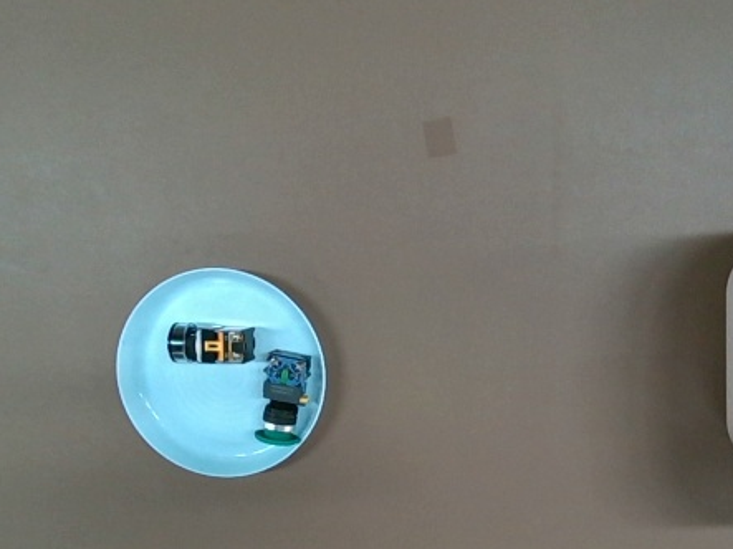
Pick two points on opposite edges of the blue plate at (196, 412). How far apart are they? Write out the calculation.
True size ≈ 18.4 cm
Opposite edges: (149, 443), (292, 301)
Size in pixels = √((292 - 149)² + (443 - 301)²) = 202 px
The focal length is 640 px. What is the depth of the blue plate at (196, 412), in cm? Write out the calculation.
Depth = focal length × true size / size in pixels = 640 × 18.4 / 202 = 58.3 cm
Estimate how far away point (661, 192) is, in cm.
52.4
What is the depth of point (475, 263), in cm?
54.3
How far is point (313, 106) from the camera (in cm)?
52.9
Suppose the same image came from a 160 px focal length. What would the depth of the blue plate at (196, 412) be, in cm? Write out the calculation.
Depth = focal length × true size / size in pixels = 160 × 18.4 / 202 = 14.6 cm
